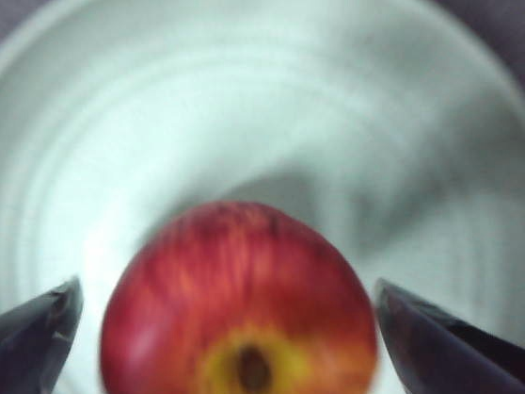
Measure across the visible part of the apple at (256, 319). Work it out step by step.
True span ≈ 5.8 cm
Edges: (103, 319), (373, 319)
Apparent span = 373 - 103 = 270 px
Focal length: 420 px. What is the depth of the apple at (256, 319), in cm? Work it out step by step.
Depth = focal length × true span / apparent span = 420 × 5.8 / 270 = 9.0 cm
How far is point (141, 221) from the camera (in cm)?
14.9
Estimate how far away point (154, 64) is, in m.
0.136
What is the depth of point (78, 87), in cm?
13.1
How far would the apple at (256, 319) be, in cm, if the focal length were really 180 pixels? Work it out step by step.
Depth = focal length × true span / apparent span = 180 × 5.8 / 270 = 3.9 cm
